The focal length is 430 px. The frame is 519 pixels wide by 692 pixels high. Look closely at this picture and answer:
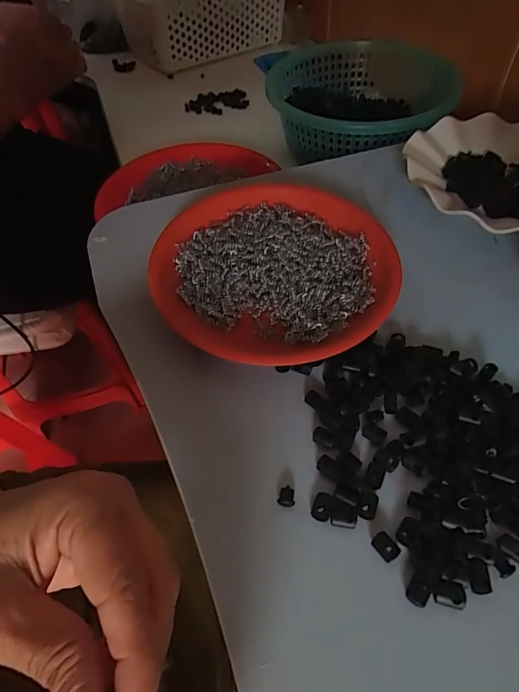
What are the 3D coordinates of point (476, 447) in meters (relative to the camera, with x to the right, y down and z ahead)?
(0.135, 0.063, 0.267)

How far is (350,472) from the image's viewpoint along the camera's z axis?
0.880 feet

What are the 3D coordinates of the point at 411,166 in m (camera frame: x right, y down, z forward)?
(0.145, -0.171, 0.409)

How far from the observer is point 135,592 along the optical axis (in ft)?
0.505

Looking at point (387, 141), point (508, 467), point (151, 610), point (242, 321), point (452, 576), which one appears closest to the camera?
point (151, 610)

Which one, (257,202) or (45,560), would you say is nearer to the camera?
(45,560)

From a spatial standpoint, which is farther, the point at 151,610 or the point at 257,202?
the point at 257,202

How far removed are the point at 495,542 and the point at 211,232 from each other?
302 millimetres

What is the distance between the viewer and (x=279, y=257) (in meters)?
0.355

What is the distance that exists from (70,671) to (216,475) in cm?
13.2

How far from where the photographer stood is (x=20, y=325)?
27.15 inches

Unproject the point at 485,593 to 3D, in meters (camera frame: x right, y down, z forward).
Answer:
(0.120, 0.131, 0.228)

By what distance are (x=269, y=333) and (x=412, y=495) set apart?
0.489 ft

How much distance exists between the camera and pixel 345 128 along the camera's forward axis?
46.9 cm

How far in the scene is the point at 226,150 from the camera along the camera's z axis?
1.836ft

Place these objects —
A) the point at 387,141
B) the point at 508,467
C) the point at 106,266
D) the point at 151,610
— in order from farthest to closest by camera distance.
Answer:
1. the point at 387,141
2. the point at 106,266
3. the point at 508,467
4. the point at 151,610

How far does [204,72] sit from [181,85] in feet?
0.154

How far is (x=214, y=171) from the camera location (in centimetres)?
55.6

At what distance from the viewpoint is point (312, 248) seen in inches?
14.28

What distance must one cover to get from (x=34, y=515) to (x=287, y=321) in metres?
0.215

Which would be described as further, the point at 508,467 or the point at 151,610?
the point at 508,467

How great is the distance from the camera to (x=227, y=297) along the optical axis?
34.2 cm

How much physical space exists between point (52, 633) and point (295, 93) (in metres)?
0.626
